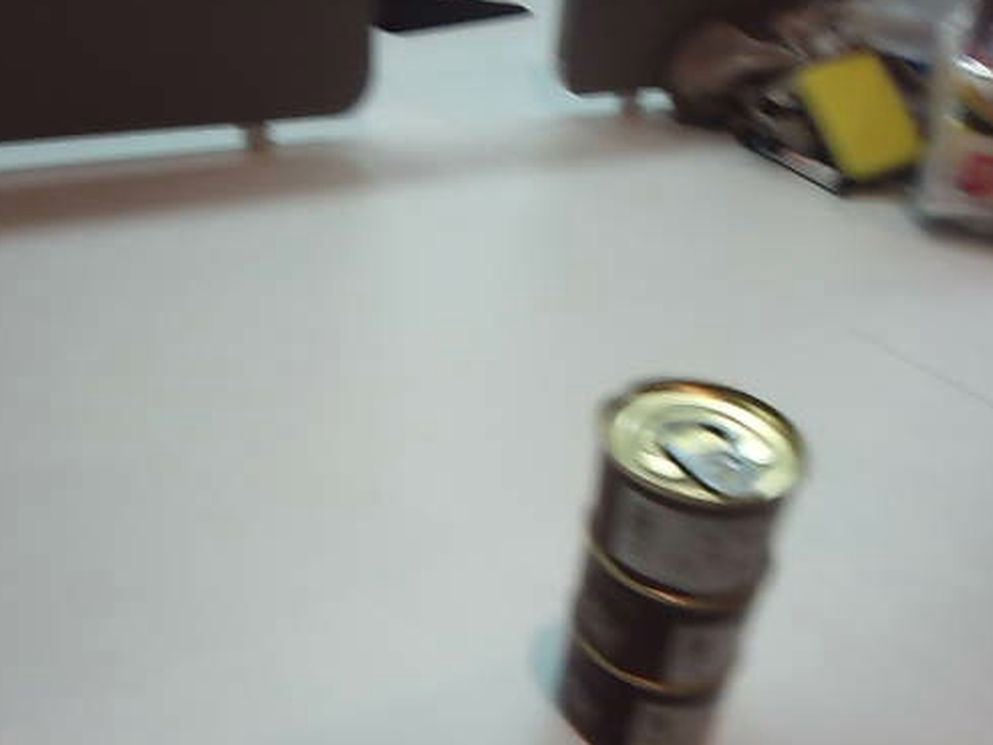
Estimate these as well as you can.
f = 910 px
Prompt: How far away does the can at (703,462) sit from the point where this was shot? (Unit: mm) Reply in plain English.
Response: The camera is 239 mm from the can at (703,462).

Prompt: Let's figure out how wide the can at (703,462) is. (Unit: mm) Reply in plain English.
Response: That'd be about 47 mm.

